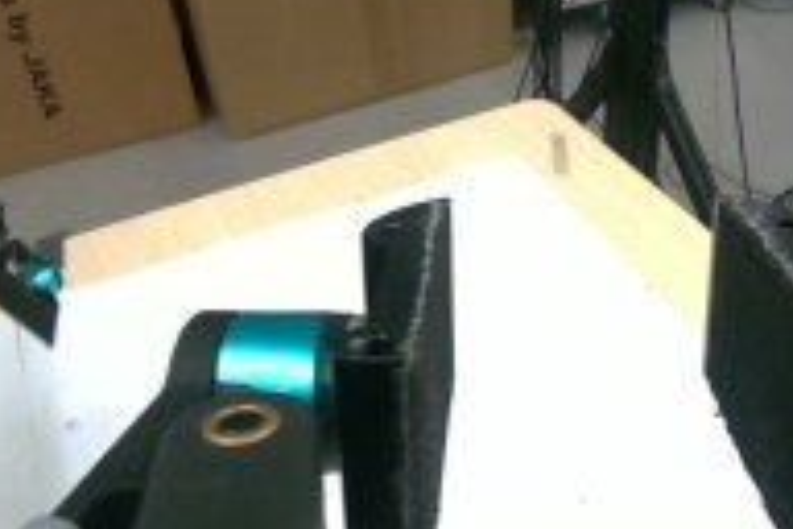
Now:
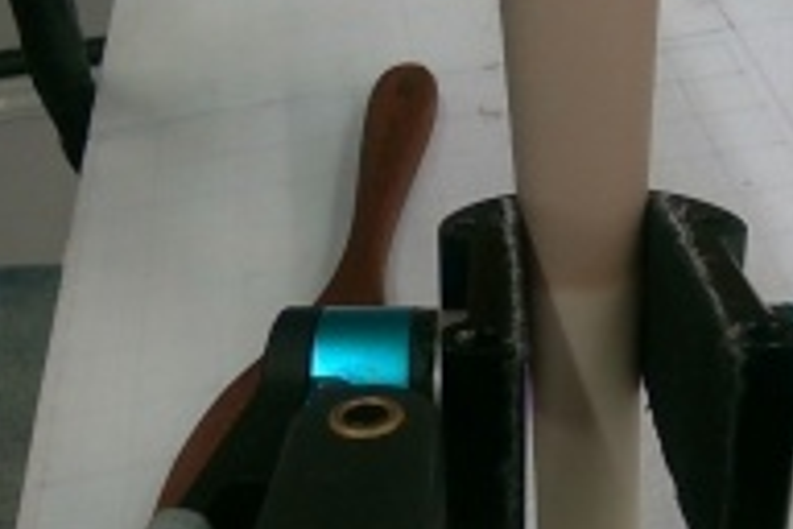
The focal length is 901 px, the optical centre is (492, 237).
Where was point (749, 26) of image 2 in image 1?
hidden
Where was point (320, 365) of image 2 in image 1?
on the gripper
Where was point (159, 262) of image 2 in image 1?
out of view
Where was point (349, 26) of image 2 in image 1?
out of view
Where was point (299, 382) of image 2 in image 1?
on the gripper
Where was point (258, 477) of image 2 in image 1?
on the gripper
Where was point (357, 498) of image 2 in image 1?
on the gripper
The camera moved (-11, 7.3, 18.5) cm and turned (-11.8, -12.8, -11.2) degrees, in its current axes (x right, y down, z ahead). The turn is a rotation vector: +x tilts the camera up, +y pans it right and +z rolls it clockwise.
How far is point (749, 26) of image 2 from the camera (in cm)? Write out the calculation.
Same point in image 1: hidden, so can't triangulate
Depth ≈ 35.2 cm
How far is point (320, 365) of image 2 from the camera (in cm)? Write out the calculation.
Same point in image 1: it moves with the camera, so can't triangulate
Depth ≈ 7.8 cm
